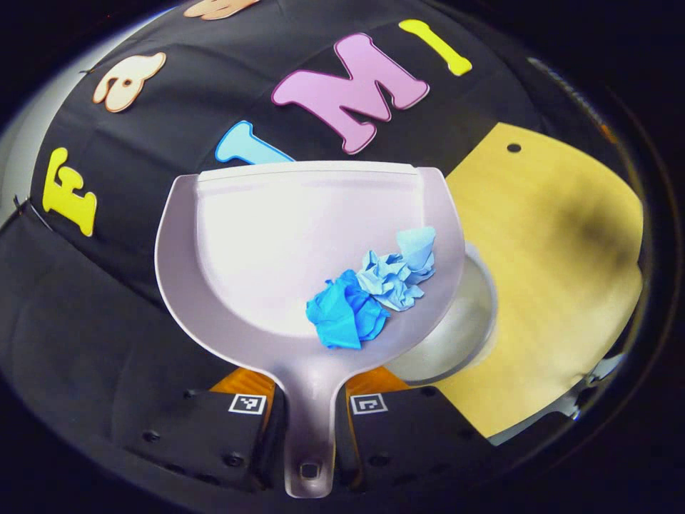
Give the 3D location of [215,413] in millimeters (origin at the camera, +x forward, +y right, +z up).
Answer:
(52, -41, -63)

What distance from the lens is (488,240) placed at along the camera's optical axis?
1.028 feet

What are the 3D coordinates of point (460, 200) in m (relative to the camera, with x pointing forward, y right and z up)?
(0.395, 0.236, 0.124)

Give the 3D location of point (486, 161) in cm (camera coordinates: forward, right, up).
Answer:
(37.8, 32.1, 22.8)

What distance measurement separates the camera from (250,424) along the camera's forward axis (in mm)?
51

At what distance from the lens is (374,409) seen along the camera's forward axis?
66mm

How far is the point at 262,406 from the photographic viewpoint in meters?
0.063

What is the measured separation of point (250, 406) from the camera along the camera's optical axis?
0.203 feet

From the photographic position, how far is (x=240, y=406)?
0.199 feet

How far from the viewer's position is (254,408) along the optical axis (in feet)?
0.200

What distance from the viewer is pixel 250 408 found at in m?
0.061

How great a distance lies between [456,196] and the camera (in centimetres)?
40.7
